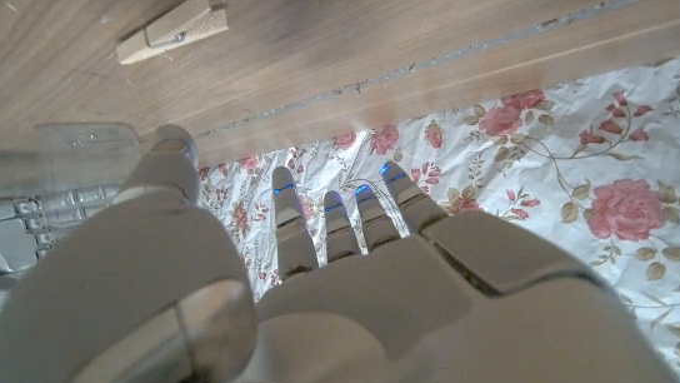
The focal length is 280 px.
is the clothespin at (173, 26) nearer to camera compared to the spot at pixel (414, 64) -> Yep
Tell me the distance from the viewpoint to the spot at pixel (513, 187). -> 460 millimeters, roughly.
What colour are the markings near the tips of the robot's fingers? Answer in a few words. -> Bright blue
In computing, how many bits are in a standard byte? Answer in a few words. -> Eight bits
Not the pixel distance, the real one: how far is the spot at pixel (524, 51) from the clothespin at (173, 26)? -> approx 314 millimeters
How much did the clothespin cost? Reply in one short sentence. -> I can't tell its price from the photo.
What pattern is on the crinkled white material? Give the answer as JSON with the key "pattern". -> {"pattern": "floral"}
